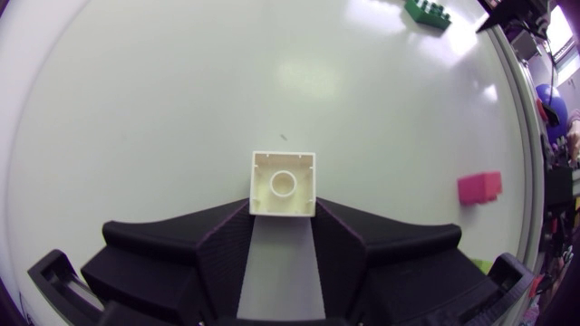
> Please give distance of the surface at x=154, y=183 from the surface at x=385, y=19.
25.7 cm
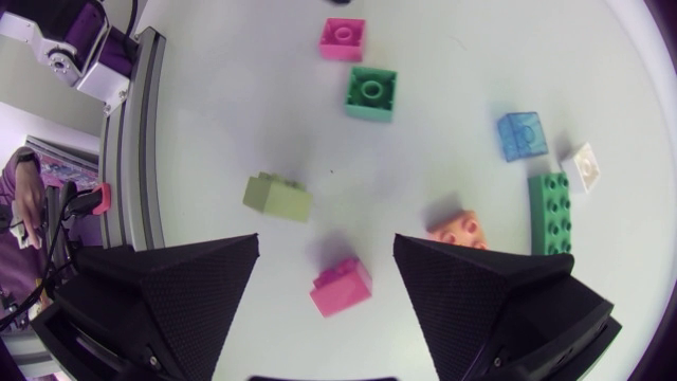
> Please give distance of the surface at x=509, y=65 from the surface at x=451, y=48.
5.8 cm
